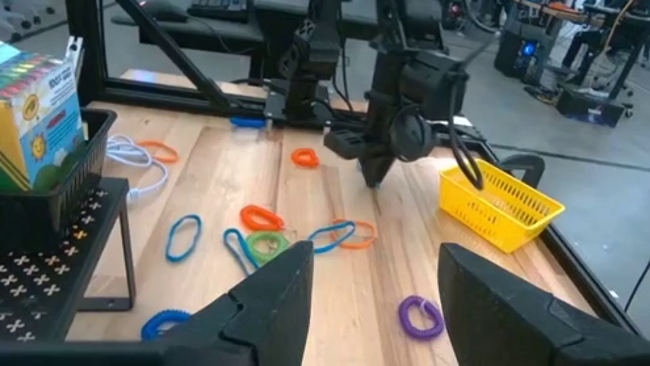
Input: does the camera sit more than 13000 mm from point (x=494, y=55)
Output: no
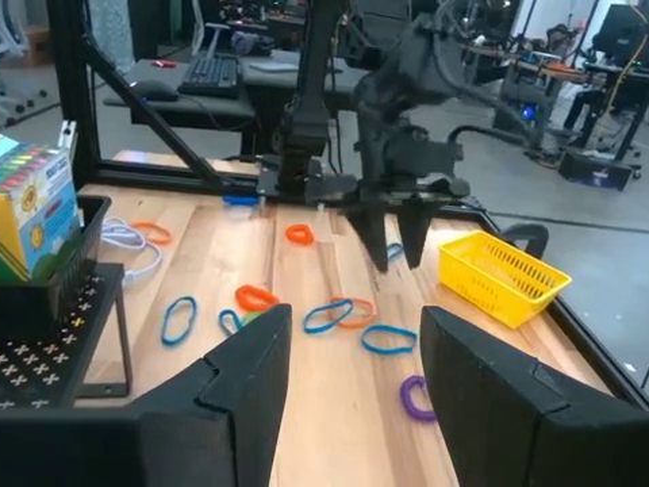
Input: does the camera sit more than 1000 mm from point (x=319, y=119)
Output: no
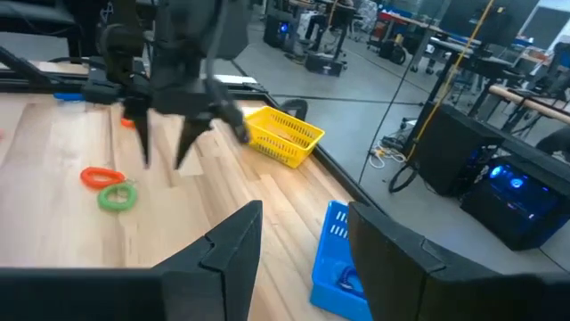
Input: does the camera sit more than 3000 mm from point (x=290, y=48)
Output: yes
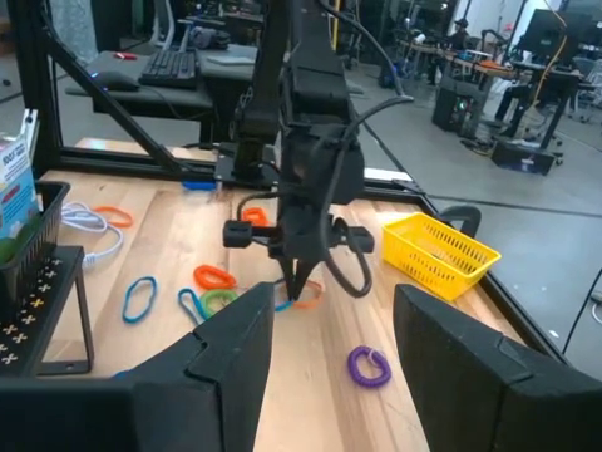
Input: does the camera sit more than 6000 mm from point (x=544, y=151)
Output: no
